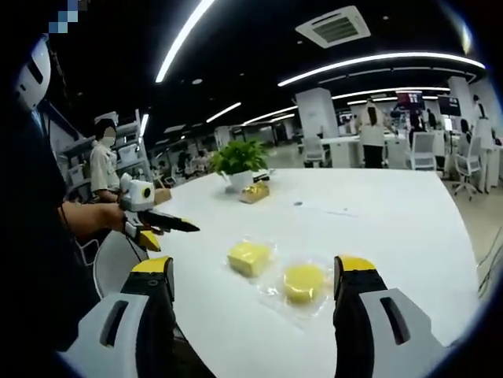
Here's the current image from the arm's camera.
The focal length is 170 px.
What's the actual width across the plant?
0.183 m
Quick one: depth of the yellow block near (248, 257)?
0.361 m
How long is the plant?
0.330 m
